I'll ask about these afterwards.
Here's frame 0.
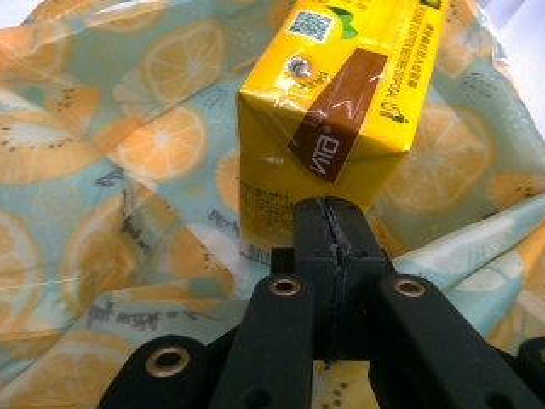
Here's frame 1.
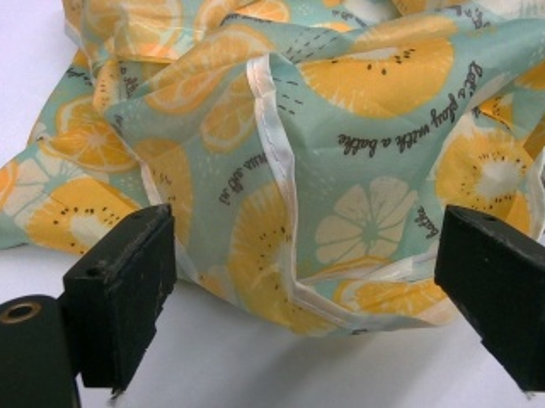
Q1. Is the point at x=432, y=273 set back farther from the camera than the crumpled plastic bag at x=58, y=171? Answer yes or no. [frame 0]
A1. No.

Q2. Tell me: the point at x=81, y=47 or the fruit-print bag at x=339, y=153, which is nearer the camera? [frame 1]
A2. The fruit-print bag at x=339, y=153.

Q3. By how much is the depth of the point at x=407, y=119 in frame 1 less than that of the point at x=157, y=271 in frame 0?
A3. 5.2cm.

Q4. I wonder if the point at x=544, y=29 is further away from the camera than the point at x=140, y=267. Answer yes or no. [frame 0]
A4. Yes.

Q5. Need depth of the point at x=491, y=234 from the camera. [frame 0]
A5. Approx. 10.7cm.

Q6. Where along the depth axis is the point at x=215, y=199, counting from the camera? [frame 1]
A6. Approx. 11.6cm.

